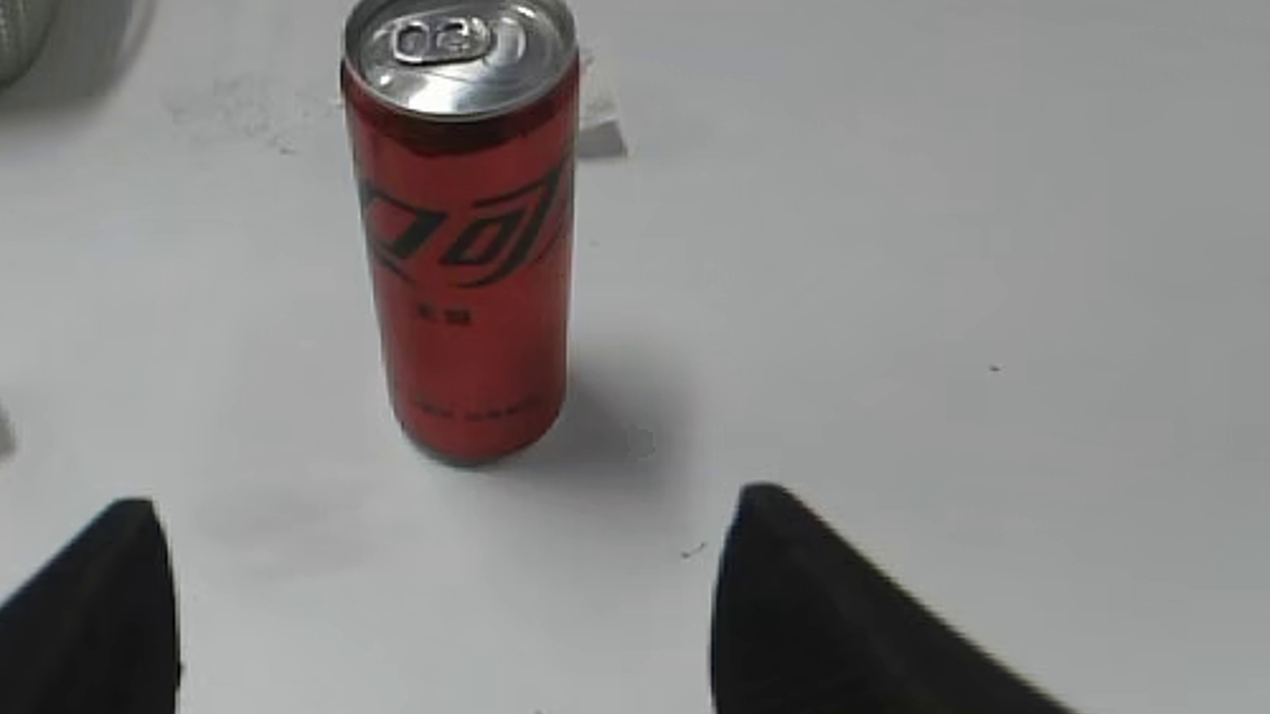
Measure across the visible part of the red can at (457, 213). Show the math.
True span ≈ 5.2 cm
Edges: (361, 213), (570, 213)
Apparent span = 570 - 361 = 209 px
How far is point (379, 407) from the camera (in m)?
0.397
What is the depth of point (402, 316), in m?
0.332
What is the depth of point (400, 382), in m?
0.364
